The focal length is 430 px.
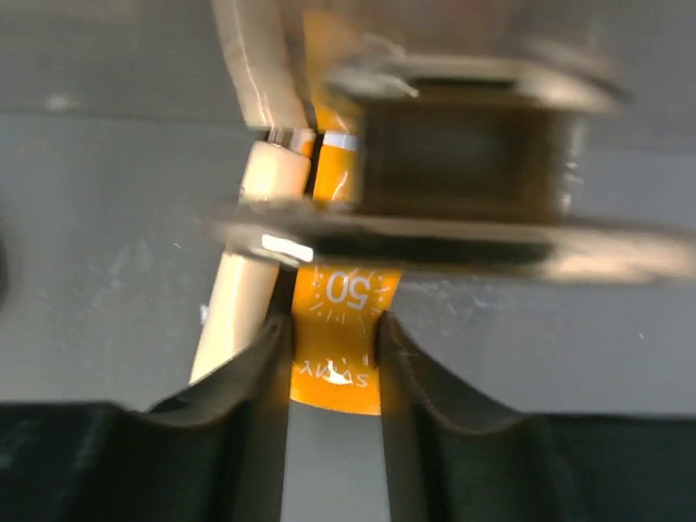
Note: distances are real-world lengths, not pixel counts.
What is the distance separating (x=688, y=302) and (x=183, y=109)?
0.194 metres

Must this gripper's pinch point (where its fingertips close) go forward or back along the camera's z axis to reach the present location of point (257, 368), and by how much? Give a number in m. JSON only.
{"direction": "back", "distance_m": 0.055}

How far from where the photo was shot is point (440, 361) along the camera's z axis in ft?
0.519

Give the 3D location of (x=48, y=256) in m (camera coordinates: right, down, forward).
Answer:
(-0.106, -0.003, 0.149)

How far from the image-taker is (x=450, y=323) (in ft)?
0.512

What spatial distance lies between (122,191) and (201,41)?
5.7 centimetres

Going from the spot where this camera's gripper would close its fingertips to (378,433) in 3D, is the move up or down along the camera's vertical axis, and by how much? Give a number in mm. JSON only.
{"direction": "down", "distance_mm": 45}

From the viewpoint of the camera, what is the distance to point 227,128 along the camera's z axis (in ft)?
0.469

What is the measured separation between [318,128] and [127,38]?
7.0 centimetres

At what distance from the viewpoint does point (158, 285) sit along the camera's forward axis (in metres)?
0.151

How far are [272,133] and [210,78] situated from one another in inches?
1.06

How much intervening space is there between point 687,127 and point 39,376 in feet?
0.817

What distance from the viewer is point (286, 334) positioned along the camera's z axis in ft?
0.391

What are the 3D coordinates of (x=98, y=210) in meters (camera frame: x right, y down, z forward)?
(-0.086, -0.019, 0.146)

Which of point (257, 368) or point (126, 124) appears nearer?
point (257, 368)

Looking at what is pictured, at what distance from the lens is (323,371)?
13.1 centimetres

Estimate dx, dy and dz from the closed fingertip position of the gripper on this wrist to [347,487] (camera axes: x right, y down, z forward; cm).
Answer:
(0.4, 6.8, 1.8)

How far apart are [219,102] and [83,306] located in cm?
8.7

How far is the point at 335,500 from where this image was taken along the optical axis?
168mm

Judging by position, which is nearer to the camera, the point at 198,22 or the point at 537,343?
the point at 198,22

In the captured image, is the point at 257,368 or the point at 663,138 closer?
the point at 257,368

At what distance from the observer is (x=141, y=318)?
0.153 metres

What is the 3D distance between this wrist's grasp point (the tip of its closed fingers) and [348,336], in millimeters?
17

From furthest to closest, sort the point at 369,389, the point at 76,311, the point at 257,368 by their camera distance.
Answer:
the point at 76,311 > the point at 369,389 > the point at 257,368

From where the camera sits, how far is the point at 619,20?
0.139m

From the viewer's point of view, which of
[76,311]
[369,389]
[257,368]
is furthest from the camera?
[76,311]

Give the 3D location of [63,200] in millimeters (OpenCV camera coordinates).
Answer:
(-98, -22, 146)
